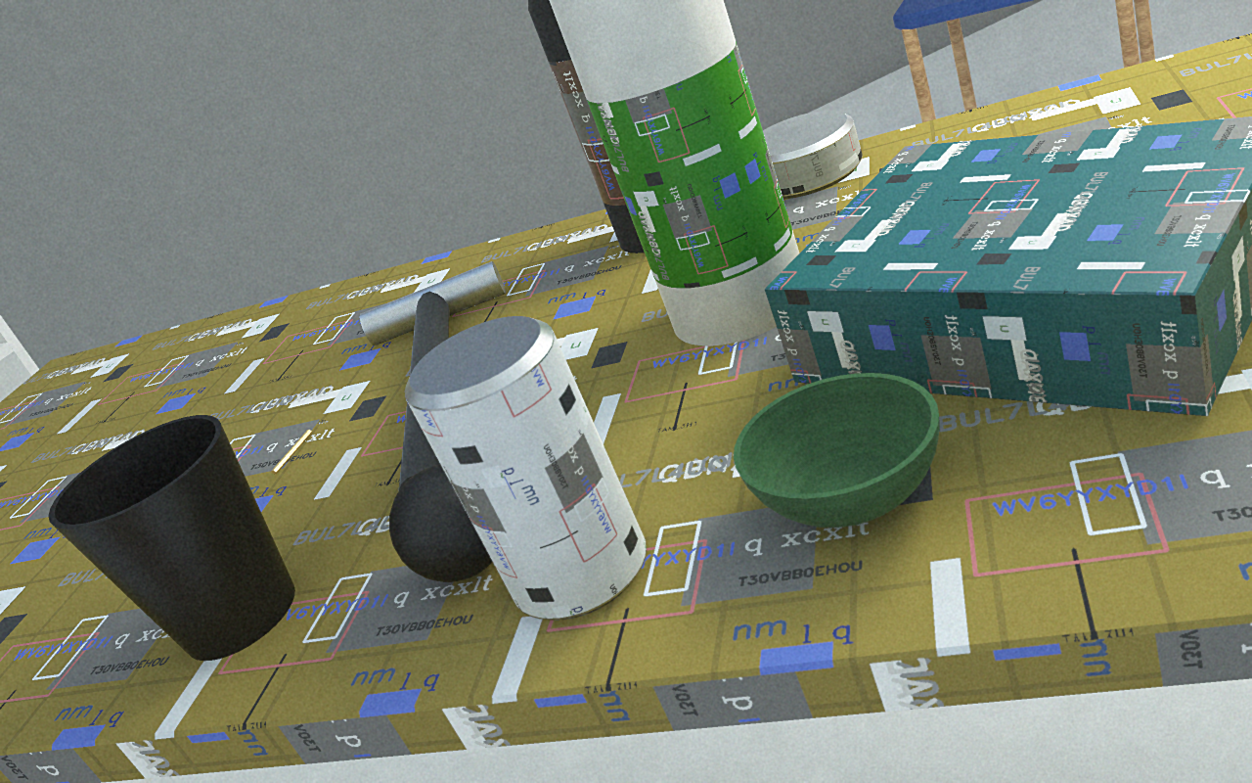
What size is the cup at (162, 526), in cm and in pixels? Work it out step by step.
Actual span ~ 12.3 cm
Opposite edges: (121, 444), (227, 656)
Apparent span = sqrt((227 - 121)**2 + (656 - 444)**2) = 237 px
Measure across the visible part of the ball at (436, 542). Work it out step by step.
Actual span ~ 5.2 cm
Opposite edges: (405, 482), (457, 581)
Apparent span = sqrt((457 - 405)**2 + (581 - 482)**2) = 112 px
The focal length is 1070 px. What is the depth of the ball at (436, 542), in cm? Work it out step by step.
Depth = focal length * actual span / apparent span = 1070 * 5.2 / 112 = 49.7 cm
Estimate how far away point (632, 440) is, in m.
0.578
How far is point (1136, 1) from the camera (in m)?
2.239
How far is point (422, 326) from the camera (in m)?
0.759
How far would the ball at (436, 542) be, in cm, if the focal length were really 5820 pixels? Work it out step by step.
Depth = focal length * actual span / apparent span = 5820 * 5.2 / 112 = 270.2 cm
